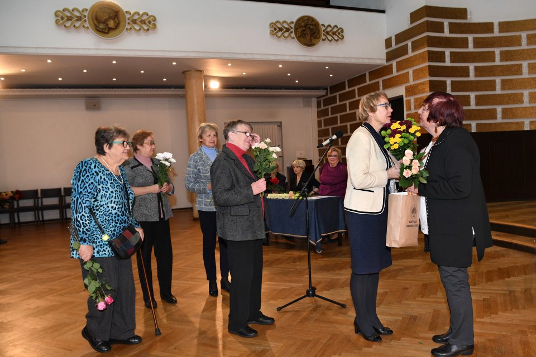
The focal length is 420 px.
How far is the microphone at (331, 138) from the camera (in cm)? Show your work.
Edges: (319, 148), (342, 131)
True size parallel to the image plane: about 21.9 cm
Size in the image = sqrt((342 - 319)^2 + (148 - 131)^2) = 29 px
Distance = focal length * true size / size in the image = 420 * 21.9 / 29 = 317.2 cm
